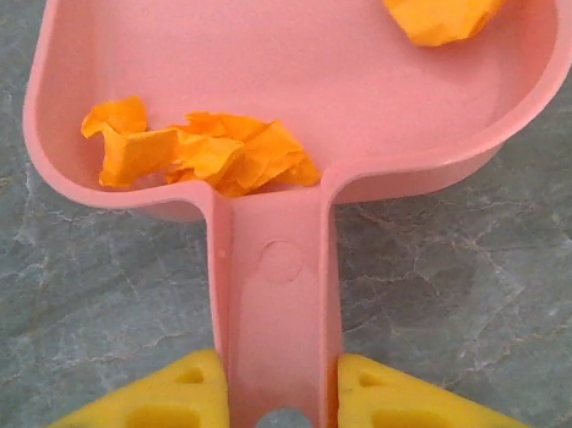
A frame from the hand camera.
Q: what depth is the pink dustpan at 297,20 at
A rough figure will do.
A: 15 centimeters
Q: Say whether pixel 339,29 is located less than 30 centimeters from the camera that shot this. True or false?
A: true
Q: What's the distance between pixel 159,80 and the pink dustpan at 297,20? A rough figure will do.
A: 5 centimeters
Q: Is it the case that pixel 477,302 lies farther from the camera than pixel 470,424? True or false?
A: true
Q: What's the depth to pixel 159,80? A rough figure will do.
A: 15 centimeters
Q: distance from camera to pixel 140,164? A rough figure will do.
A: 13 centimeters
Q: Which is further into the scene, pixel 528,53 or pixel 489,141?
A: pixel 528,53
Q: how far apart pixel 470,424 and pixel 140,164
A rough figure will do.
A: 10 centimeters
